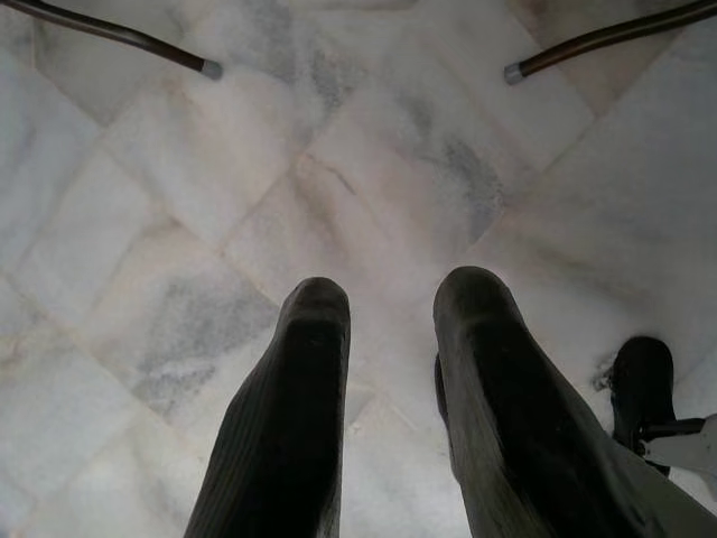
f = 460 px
> What's the spatial distance between the spot at (30, 407) and the spot at (247, 315)?
A. 38.0 cm
B. 21.4 cm
A.
> How far does the camera sit from the spot at (346, 99)?
A. 67.1 cm
B. 139.8 cm
A.
> How far do you reckon the spot at (137, 181) is from the spot at (159, 426)?
A. 26.8 cm
B. 37.5 cm
B.
> How much distance separates the camera from the spot at (247, 315)?
A. 30.7 cm
B. 67.0 cm
C. 146.3 cm
B.
